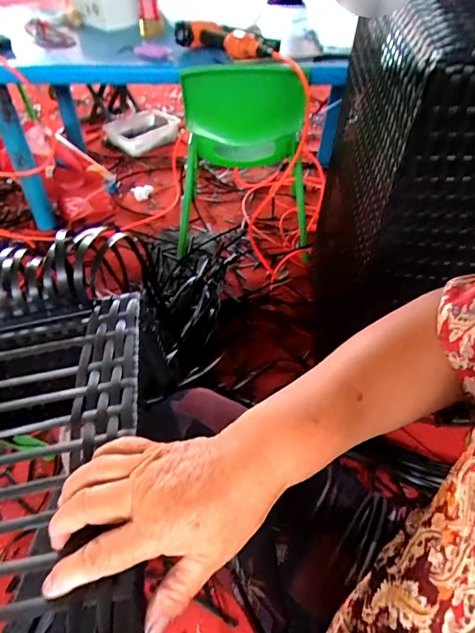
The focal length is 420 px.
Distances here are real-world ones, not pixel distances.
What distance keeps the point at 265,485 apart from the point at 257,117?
3.054 feet

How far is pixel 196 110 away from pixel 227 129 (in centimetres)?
8.8

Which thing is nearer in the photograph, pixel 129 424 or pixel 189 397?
pixel 129 424

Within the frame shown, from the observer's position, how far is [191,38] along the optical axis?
953 millimetres

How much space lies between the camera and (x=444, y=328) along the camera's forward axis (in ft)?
0.986

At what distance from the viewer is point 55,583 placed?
9.83 inches

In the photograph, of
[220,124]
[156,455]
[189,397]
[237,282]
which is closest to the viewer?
[156,455]

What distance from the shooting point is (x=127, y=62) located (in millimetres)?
997

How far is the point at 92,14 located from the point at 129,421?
4.056 ft

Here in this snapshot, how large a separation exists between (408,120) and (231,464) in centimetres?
40.0

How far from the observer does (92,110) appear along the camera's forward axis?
6.158 ft

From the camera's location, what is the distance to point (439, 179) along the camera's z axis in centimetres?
47.4

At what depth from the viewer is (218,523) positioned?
250 mm

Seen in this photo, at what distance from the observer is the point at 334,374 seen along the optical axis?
310 mm

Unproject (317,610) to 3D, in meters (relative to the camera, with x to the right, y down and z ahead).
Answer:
(0.069, 0.251, 0.357)

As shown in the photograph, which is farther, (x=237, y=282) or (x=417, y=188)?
(x=237, y=282)

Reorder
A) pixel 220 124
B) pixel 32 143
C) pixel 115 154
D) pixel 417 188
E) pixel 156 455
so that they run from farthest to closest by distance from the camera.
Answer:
pixel 115 154 > pixel 32 143 > pixel 220 124 > pixel 417 188 > pixel 156 455

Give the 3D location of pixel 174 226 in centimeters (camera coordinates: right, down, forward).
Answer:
(-20.0, -28.4, 132.0)

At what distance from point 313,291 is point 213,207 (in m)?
0.498

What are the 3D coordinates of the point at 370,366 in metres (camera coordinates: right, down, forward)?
(0.099, 0.037, 0.311)

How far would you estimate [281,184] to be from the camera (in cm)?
146.8

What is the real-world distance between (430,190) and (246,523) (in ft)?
1.380
